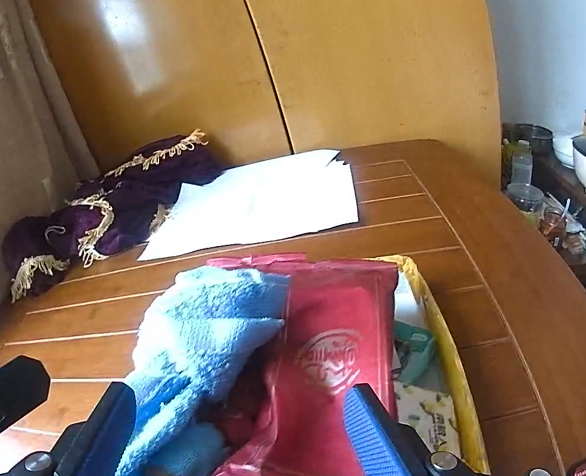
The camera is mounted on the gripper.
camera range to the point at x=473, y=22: 21 in
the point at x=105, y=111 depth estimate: 25 in
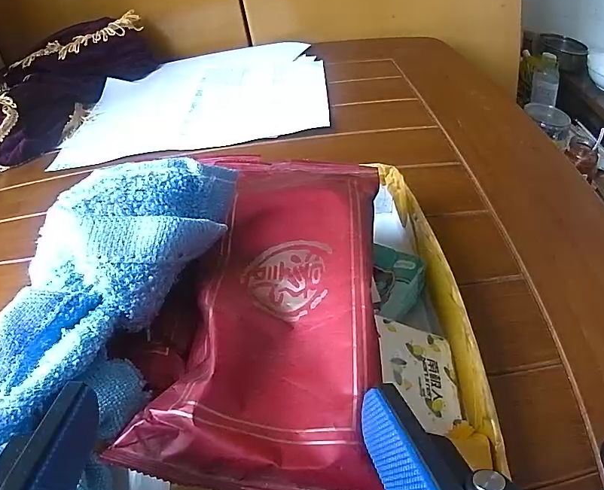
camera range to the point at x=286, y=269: 7 in
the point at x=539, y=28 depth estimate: 45 in
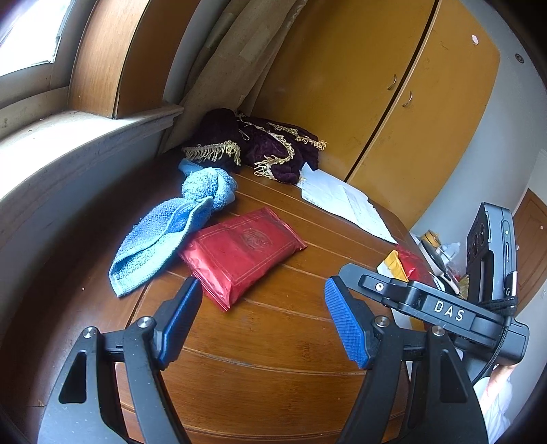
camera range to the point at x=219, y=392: 5 in
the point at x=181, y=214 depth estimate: 8 in
